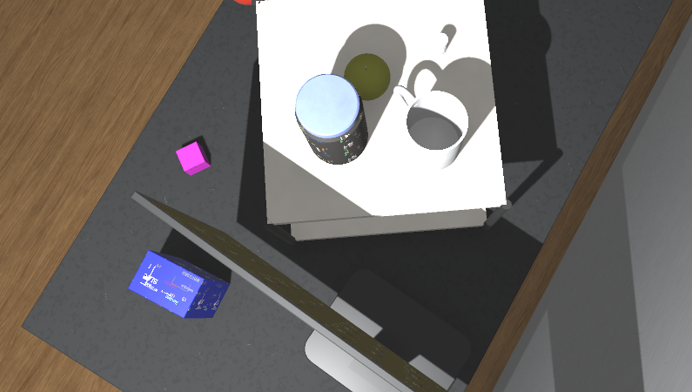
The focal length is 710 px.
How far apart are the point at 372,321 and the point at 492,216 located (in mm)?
253

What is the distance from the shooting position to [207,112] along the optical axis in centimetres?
117.8

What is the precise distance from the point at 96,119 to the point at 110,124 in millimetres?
45

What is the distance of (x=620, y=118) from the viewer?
1948 mm

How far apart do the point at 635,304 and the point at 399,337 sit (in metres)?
0.362

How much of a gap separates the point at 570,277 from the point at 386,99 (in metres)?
0.925

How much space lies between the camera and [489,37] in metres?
1.162

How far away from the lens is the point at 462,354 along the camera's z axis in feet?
3.518

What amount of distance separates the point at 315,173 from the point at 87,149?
134.1cm

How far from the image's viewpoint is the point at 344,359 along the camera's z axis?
1085 mm

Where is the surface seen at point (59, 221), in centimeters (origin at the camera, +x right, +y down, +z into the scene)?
(-81.7, 7.3, 202.4)

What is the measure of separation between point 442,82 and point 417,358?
1.389 ft

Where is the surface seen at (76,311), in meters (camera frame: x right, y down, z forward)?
(-0.433, 0.185, 1.140)

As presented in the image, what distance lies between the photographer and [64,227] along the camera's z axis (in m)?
2.020

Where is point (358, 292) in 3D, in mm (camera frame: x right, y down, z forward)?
(19, 149, 1100)

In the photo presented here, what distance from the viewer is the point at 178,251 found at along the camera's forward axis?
1143mm

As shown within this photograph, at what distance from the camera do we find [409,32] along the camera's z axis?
94.3 centimetres

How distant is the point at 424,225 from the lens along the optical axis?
1103 mm
